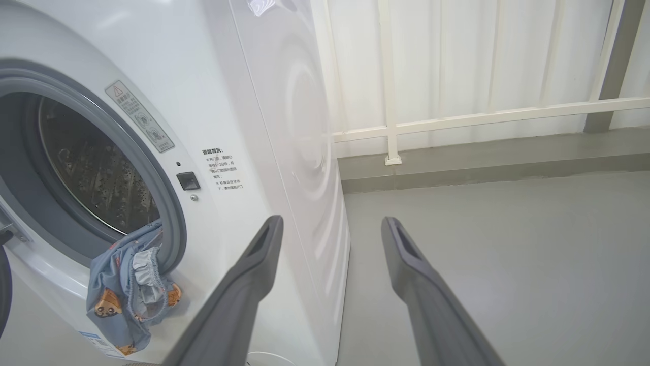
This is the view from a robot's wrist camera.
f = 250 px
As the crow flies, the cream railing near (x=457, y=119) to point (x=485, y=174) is 10.0 inches.
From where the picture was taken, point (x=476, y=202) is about 35.1 inches away.
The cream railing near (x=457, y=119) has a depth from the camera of 40.8 inches.
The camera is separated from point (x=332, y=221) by 22.7 inches.
